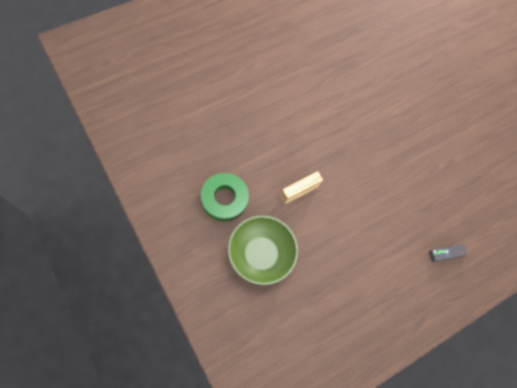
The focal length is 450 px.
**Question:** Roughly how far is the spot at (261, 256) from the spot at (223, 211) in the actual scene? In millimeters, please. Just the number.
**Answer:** 83

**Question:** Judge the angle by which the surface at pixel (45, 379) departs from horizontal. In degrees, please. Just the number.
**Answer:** 90

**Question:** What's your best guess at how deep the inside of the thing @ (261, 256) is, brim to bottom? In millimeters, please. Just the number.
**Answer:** 27

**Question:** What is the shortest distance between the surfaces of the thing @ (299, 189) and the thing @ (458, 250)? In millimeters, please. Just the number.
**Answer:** 189

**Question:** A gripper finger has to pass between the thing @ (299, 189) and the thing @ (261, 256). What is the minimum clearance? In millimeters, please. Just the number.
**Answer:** 36

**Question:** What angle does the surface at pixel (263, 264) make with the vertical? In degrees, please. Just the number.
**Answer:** 88

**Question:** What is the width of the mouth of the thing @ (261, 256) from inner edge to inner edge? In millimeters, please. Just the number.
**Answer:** 92

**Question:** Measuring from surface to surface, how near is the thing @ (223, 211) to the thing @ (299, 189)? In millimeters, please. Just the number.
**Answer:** 49

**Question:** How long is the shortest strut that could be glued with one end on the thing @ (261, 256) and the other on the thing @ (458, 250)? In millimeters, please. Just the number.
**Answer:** 203

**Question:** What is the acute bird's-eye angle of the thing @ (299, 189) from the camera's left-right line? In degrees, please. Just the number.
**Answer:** 29

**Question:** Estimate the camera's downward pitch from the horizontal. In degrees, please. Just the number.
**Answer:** 70

